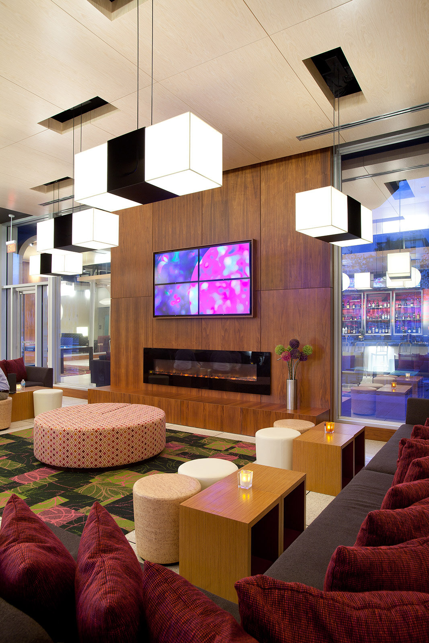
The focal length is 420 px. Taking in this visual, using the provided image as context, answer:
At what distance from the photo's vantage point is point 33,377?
23.9 ft

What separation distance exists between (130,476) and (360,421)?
108 inches

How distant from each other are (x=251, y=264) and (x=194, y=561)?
3946mm

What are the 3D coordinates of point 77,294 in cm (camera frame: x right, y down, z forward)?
(-266, -52, 824)

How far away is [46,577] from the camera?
98 cm

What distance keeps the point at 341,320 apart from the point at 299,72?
273 centimetres

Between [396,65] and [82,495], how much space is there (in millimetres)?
4313

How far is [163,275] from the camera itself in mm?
6352

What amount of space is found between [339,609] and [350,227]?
3.47m

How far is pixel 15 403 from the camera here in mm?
5930

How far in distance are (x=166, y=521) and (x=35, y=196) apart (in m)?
6.39

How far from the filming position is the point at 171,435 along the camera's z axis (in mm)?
5148

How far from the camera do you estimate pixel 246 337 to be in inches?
221

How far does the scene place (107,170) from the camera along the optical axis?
10.1ft

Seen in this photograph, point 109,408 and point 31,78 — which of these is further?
point 109,408

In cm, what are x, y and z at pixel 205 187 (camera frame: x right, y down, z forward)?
(-6, -95, 301)

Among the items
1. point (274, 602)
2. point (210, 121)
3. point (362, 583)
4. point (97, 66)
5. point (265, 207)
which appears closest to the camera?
point (274, 602)

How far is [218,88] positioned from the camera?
3.87m

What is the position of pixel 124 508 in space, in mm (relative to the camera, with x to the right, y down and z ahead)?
(-658, 1373, 3111)

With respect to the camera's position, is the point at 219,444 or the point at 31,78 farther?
the point at 219,444

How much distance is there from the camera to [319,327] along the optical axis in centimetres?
508

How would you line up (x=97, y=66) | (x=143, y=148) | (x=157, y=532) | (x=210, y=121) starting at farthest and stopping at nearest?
(x=210, y=121) > (x=97, y=66) > (x=143, y=148) > (x=157, y=532)

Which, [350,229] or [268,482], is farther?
[350,229]
